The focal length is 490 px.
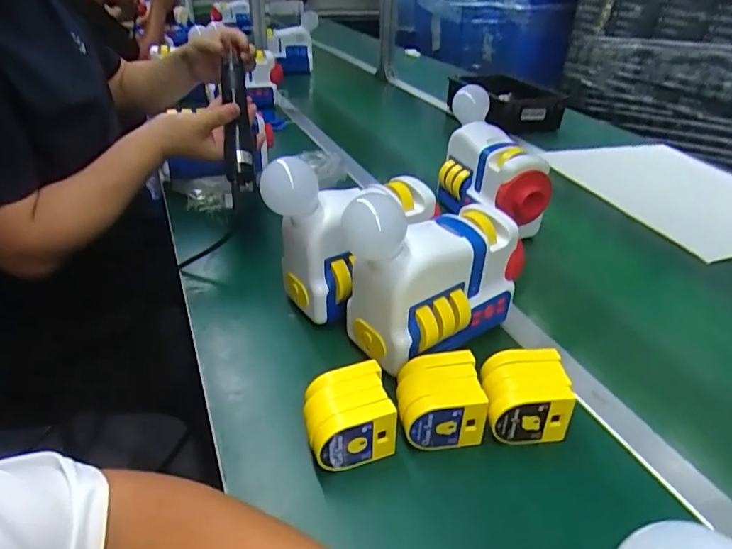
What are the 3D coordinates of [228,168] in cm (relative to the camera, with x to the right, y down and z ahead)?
(-19.2, -14.9, 68.9)

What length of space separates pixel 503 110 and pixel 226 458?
3.439 ft

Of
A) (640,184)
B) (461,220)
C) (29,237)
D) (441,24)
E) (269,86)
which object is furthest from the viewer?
(441,24)

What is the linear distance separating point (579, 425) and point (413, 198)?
31.7 cm

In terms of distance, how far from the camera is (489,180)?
76.5 cm

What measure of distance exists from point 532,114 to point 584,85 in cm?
42.7

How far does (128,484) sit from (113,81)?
2.571ft

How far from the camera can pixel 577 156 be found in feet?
3.75

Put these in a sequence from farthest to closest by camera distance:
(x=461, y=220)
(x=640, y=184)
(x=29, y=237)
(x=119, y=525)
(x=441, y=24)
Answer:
(x=441, y=24)
(x=640, y=184)
(x=29, y=237)
(x=461, y=220)
(x=119, y=525)

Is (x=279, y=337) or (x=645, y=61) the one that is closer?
(x=279, y=337)

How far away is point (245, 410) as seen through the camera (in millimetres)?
496

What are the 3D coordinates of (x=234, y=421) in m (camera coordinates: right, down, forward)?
(-0.129, 0.144, 0.482)

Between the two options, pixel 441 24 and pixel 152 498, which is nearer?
pixel 152 498

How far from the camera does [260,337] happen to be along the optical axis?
58.5 centimetres

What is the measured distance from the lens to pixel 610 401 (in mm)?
514

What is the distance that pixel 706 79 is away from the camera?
1240 mm

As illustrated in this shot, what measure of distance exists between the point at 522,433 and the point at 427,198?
0.940 ft

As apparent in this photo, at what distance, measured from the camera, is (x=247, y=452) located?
453 millimetres

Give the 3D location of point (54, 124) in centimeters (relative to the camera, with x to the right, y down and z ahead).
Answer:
(-39.3, -18.9, 62.0)

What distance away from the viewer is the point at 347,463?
0.43 m

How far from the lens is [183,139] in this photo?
649 mm

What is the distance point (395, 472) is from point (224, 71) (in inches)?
22.83

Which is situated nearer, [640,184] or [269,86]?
[640,184]
